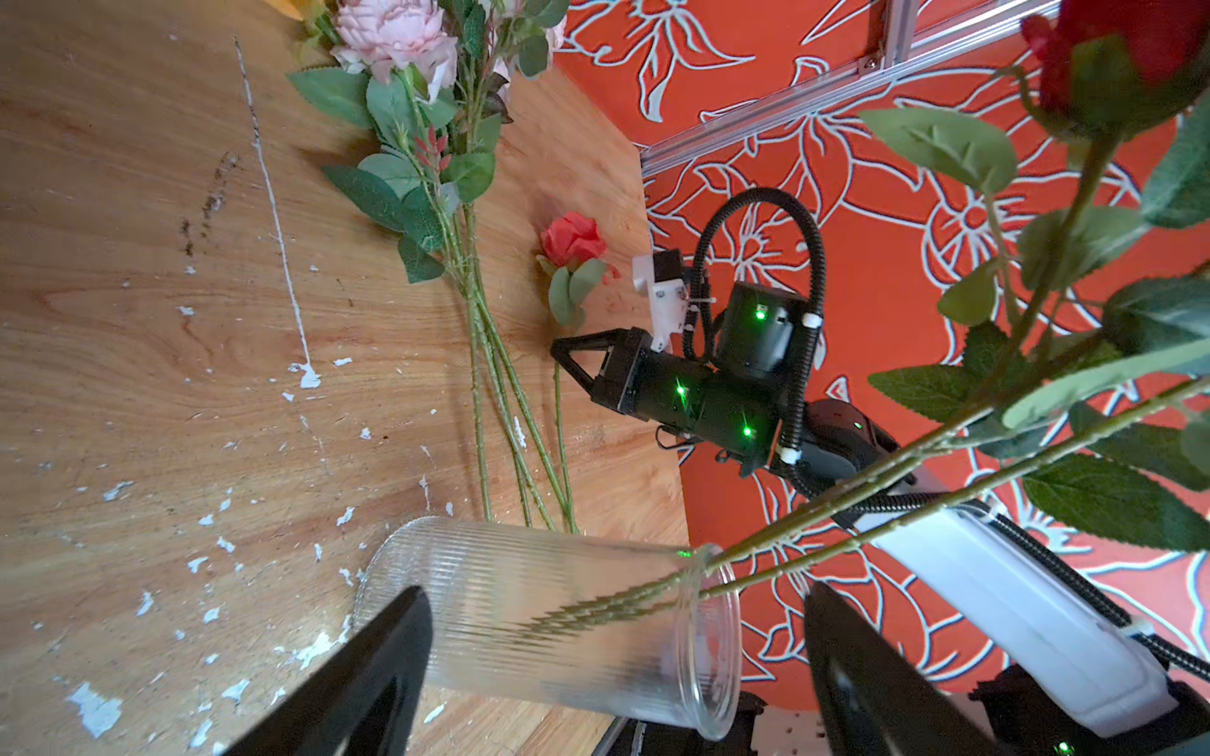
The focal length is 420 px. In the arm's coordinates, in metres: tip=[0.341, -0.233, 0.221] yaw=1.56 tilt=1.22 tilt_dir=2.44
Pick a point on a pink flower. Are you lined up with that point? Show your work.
Pink flower: at (392, 33)
Where the gripper would land if lowered vertically: (204, 571)
Error right in the image ≈ -0.004 m
Error up in the image ≈ 0.269 m
Image right, in the arm's axes = (cos(yaw), sin(yaw)) = (cos(1.56), sin(1.56)) = (0.011, 1.000)
Image up, in the arm's axes = (-sin(yaw), cos(yaw)) = (-1.000, 0.011)
Move = error right × image right + error up × image up = -0.004 × (0.011, 1.000) + 0.269 × (-1.000, 0.011) = (-0.269, -0.001) m
Goal = tip + move = (0.341, -0.233) + (-0.269, -0.001) = (0.072, -0.234) m
Distance to move = √((-0.269)² + (-0.001)²) = 0.269 m
Lined up (within 0.02 m)? 0.269 ≥ 0.02, so no
